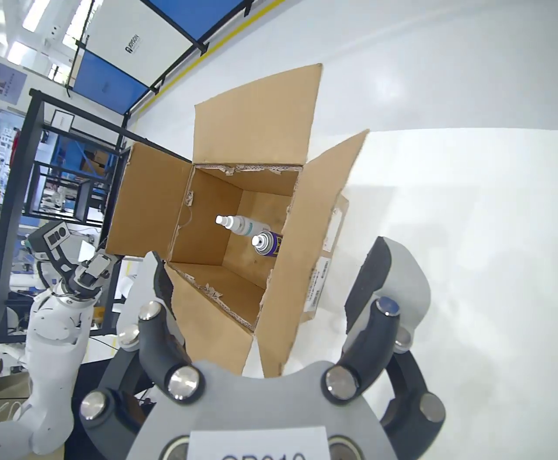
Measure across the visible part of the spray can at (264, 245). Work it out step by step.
True size ≈ 4.3 cm
Endpoints: (262, 254), (269, 231)
Size in the image = √((269 − 262)² + (254 − 231)²) = 24 px
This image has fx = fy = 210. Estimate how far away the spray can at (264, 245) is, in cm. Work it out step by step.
Depth = focal length × true size / size in the image = 210 × 4.3 / 24 = 37.6 cm
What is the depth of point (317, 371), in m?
0.061
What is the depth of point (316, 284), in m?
0.353
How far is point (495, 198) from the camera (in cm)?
25.3
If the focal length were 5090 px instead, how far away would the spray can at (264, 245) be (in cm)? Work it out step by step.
Depth = focal length × true size / size in the image = 5090 × 4.3 / 24 = 912.0 cm
